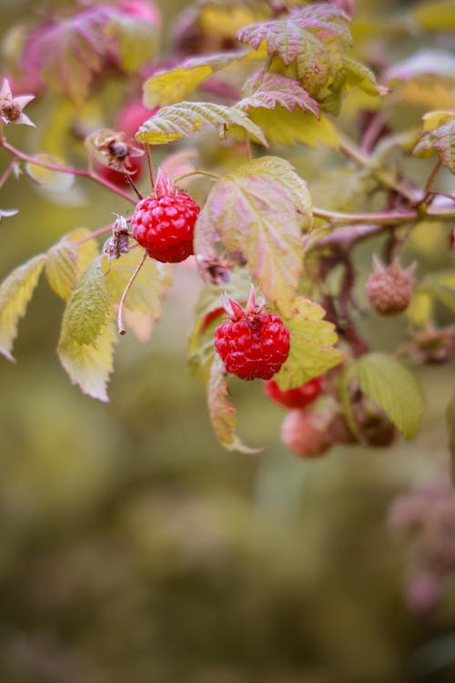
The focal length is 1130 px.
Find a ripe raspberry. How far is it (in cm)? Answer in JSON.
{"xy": [251, 341], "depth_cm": 25.3}
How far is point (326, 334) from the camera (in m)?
0.281
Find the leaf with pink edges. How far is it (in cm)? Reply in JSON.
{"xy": [260, 224], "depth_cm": 24.0}
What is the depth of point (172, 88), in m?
0.298
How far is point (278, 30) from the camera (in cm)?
27.3
